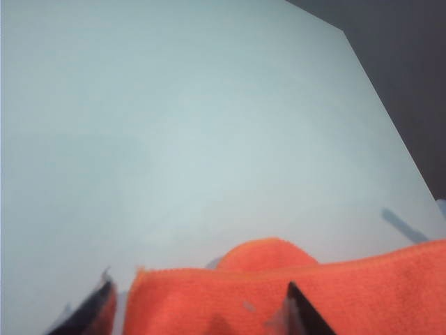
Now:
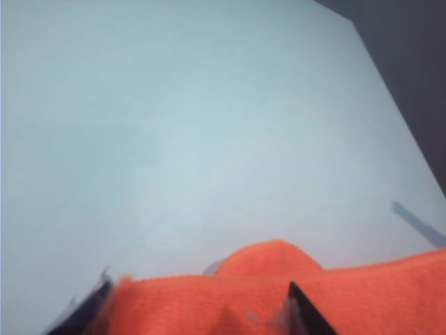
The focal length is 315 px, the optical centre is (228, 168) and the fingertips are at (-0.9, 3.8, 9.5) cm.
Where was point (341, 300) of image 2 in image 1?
[333, 291]
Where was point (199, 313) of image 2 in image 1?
[201, 304]
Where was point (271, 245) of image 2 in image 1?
[267, 242]
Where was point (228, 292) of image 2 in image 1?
[228, 285]
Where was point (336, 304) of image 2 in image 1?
[329, 295]
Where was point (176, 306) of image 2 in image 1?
[181, 299]
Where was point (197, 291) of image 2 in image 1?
[200, 284]
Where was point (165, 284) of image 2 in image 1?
[172, 276]
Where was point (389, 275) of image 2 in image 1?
[378, 267]
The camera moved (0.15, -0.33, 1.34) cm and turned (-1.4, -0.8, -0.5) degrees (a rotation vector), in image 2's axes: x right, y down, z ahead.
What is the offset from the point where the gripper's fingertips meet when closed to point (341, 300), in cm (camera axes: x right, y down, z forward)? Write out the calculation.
Same point in image 1: (333, 291)
Lens distortion: small
Corrected for the turn = (333, 291) rotated by (1.4, 0.8, 0.5) degrees = (336, 284)
Parallax in y = 284 - 300 = -16 px
Pixels from centre = 284 - 168 = 116 px
Depth = (focal length * move down - pixels from centre * move ahead) / parallax = (315 * (-0.33) - 116 * 1.34) / (-16) = (-103.95 - 155.44) / (-16) = -259.39 / (-16) = 16.2 cm
Right of the camera = (x - centre x) * depth / focal length = (341 - 228) * 16.2 / 315 = 5.8 cm
Down from the camera = (y - centre y) * depth / focal length = (300 - 168) * 16.2 / 315 = 6.8 cm
Offset = (right, down, depth) - fingertips = (5.8, 6.8, 16.2) - (-0.9, 3.8, 9.5) = (6.7, 3.0, 6.7) cm
Between the fingers? no
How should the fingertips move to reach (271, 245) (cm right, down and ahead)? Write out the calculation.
Same point in image 1: (267, 242)
Lens distortion: small
Corrected for the turn = (267, 242) rotated by (1.4, 0.8, 0.5) degrees = (271, 234)
Parallax in y = 234 - 245 = -11 px
Pixels from centre = 234 - 168 = 66 px
Depth = (focal length * move down - pixels from centre * move ahead) / parallax = (315 * (-0.33) - 66 * 1.34) / (-11) = (-103.95 - 88.44) / (-11) = -192.39 / (-11) = 17.5 cm
Right of the camera = (x - centre x) * depth / focal length = (271 - 228) * 17.5 / 315 = 2.4 cm
Down from the camera = (y - centre y) * depth / focal length = (245 - 168) * 17.5 / 315 = 4.3 cm
Offset = (right, down, depth) - fingertips = (2.4, 4.3, 17.5) - (-0.9, 3.8, 9.5) = (3.3, 0.5, 8.0) cm
Between the fingers? no
